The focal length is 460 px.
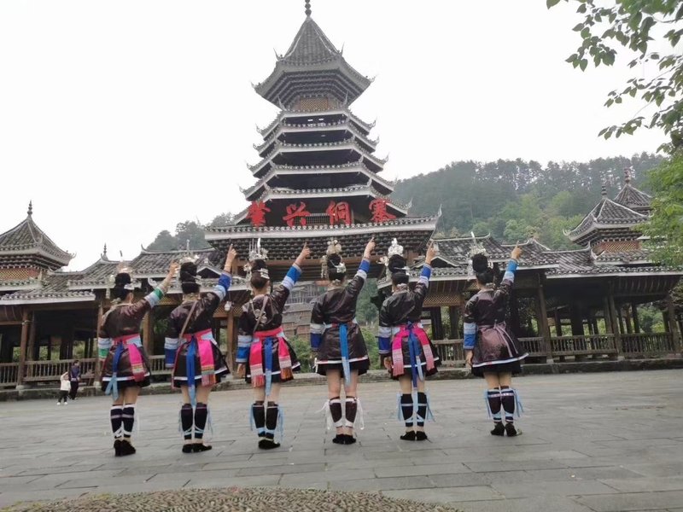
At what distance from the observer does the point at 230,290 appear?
16609 millimetres

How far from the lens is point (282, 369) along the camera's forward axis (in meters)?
4.49

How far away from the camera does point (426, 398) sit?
4.53m

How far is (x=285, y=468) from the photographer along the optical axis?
3428mm

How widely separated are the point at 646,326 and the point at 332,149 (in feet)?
86.5

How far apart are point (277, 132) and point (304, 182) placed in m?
2.83

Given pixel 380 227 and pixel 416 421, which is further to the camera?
pixel 380 227

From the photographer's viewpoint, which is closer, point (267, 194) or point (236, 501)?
point (236, 501)

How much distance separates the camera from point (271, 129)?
22844 mm

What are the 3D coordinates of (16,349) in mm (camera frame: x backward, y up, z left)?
(-28828, -5893, 20477)

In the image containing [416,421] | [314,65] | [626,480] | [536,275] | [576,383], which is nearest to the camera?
[626,480]

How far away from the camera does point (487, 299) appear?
482 cm

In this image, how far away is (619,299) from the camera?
19391mm

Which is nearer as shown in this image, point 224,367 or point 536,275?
point 224,367

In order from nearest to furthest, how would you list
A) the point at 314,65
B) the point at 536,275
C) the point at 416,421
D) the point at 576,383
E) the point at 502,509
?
the point at 502,509
the point at 416,421
the point at 576,383
the point at 536,275
the point at 314,65

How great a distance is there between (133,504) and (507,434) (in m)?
3.37

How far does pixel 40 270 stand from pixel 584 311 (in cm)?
2517

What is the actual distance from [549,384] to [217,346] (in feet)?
30.7

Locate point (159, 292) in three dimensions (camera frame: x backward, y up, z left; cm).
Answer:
(-462, -37, 184)

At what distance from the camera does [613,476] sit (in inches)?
112

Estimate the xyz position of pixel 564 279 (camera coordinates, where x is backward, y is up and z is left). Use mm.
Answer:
(-17766, -912, -8673)

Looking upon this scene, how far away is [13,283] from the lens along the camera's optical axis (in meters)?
19.5

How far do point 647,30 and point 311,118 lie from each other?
18.9 metres
